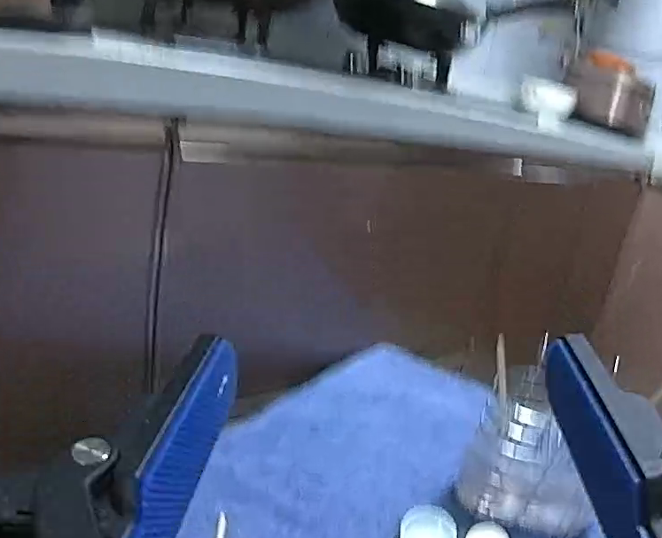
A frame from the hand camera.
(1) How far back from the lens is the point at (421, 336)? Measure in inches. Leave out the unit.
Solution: 32.1
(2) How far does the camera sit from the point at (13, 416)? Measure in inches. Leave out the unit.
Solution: 18.3
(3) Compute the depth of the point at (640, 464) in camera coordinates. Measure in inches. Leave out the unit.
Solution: 2.8
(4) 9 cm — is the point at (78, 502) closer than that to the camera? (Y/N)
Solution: Y
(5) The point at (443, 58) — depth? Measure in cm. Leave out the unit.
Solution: 93.3
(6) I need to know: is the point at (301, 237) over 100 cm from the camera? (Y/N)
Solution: N
